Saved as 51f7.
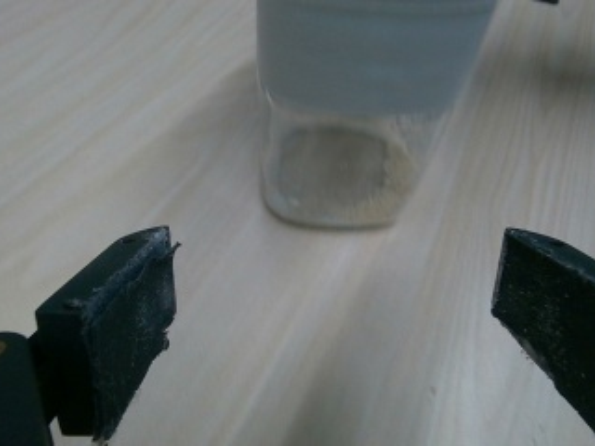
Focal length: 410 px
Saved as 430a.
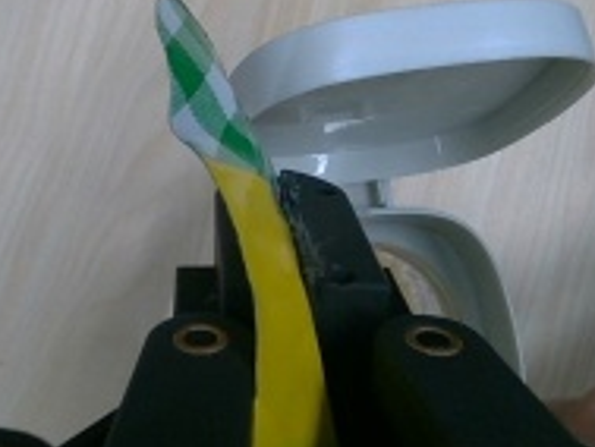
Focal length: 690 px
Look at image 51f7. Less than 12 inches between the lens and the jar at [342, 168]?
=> yes
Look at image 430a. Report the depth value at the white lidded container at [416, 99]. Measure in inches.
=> 6.2
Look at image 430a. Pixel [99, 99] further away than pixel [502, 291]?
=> yes
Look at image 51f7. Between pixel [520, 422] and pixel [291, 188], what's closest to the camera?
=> pixel [520, 422]
